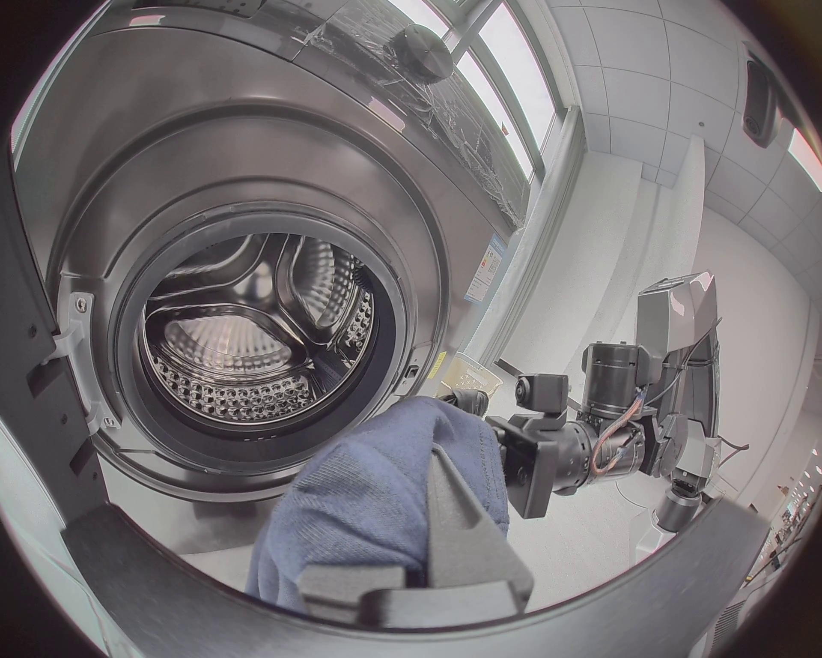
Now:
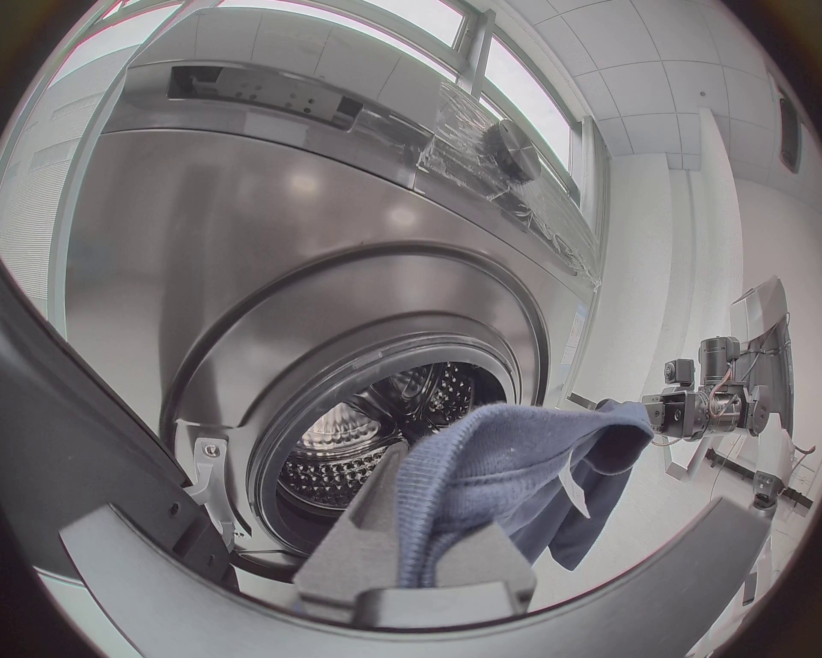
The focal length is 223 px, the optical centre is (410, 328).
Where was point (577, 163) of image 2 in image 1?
[551, 144]
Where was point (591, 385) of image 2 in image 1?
[522, 356]
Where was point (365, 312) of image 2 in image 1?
[226, 167]
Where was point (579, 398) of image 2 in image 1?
[508, 366]
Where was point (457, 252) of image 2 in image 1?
[333, 125]
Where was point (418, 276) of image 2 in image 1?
[286, 140]
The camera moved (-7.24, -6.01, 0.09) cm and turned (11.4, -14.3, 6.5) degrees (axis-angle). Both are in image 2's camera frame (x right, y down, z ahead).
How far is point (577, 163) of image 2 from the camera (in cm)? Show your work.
Same point in image 1: (551, 144)
Lens distortion: too large to triangulate
Depth by eye ≈ 137.3 cm
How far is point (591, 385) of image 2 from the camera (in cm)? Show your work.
Same point in image 1: (522, 356)
Lens distortion: too large to triangulate
Depth by eye ≈ 174.0 cm
